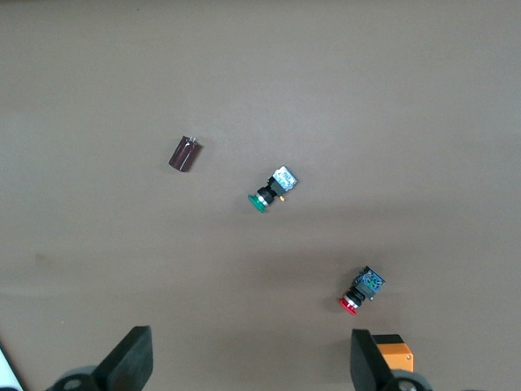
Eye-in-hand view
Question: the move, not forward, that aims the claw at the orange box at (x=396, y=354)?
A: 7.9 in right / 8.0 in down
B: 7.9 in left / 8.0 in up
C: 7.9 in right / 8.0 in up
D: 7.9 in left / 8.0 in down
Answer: A

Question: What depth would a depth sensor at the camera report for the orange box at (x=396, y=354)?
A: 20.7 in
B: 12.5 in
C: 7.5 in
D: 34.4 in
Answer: A

